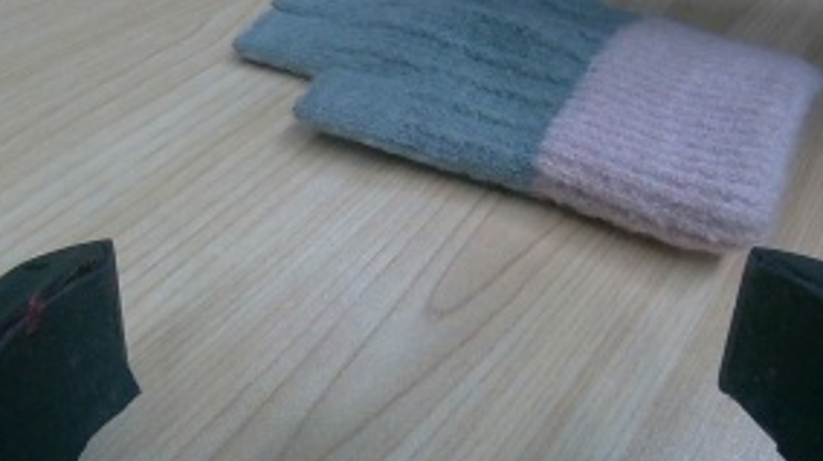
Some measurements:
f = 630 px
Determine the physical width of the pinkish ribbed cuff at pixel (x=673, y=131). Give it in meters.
0.052 m.
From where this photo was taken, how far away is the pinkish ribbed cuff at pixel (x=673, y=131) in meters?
0.152 m.
